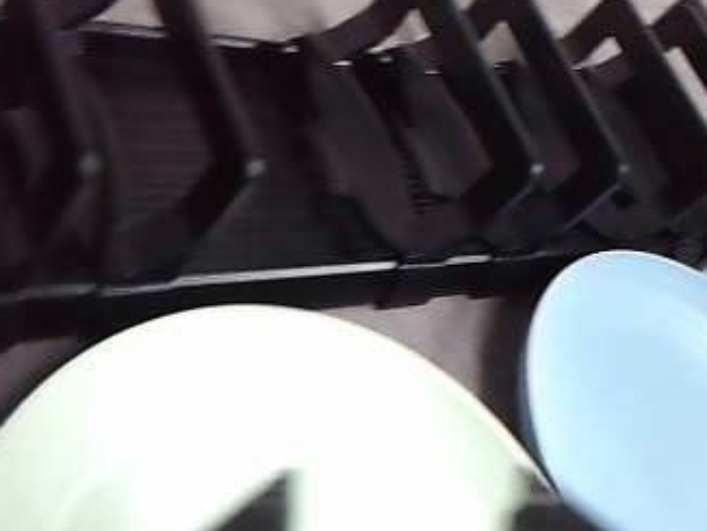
Verify: pixel x=68, y=185 has smaller depth from the camera than the green plate located at x=142, y=464. Return a boolean.
true
What's the length of the vector from the green plate located at x=142, y=464 to pixel x=189, y=243? I need it in cm.
6.5 cm
what depth is pixel x=293, y=42 at
I need it in cm.
Around 39.7 cm.
Are the camera and pixel x=48, y=174 separated by more than 17 cm? Return a boolean.
true
Can you tell how far pixel x=640, y=157 is from the camera? I need it in cm.
45.0 cm or so.
distance pixel x=68, y=185 and pixel x=48, y=174
I need it in cm.
I'd say 1.0 cm.
